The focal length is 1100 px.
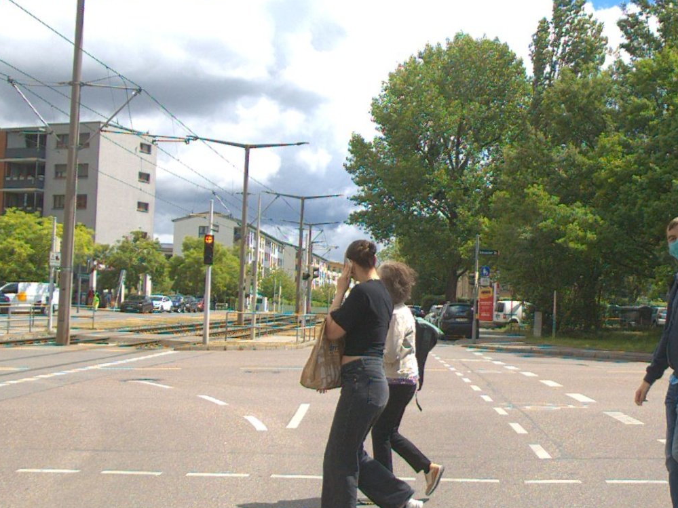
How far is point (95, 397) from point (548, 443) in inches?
298

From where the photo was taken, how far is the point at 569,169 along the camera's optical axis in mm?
45329

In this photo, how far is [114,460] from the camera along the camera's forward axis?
9827 mm

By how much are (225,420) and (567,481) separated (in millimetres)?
5260

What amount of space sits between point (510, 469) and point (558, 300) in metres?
38.1

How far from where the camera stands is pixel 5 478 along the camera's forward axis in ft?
29.5

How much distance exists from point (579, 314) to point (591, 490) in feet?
129

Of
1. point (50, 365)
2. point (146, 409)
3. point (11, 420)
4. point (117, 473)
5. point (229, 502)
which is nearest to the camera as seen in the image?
point (229, 502)

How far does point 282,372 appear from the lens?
22.8 m

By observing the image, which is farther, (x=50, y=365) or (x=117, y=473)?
(x=50, y=365)

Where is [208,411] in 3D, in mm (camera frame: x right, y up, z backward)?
(-1640, -1899, -14068)

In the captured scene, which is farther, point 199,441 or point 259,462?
point 199,441

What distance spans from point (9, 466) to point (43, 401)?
6.13 meters

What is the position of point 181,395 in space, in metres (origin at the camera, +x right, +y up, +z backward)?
(-2.33, -2.00, -16.64)

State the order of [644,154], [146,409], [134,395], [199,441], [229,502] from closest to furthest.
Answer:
[229,502] → [199,441] → [146,409] → [134,395] → [644,154]

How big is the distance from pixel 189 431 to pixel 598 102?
121 feet

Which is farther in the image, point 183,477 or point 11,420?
point 11,420

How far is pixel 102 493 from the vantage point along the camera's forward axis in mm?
8366

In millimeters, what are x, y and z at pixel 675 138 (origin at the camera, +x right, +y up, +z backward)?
(11087, 3672, -35334)

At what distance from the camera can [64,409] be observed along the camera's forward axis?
14.4 m

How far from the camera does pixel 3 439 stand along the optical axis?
1122 centimetres

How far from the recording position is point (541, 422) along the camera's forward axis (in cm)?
1318

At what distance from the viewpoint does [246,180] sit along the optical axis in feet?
202
